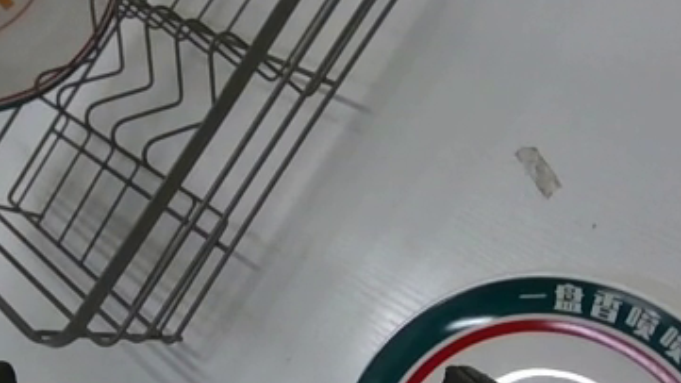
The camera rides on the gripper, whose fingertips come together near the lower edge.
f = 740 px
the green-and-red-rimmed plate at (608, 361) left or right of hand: right
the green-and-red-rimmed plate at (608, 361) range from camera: 313 mm
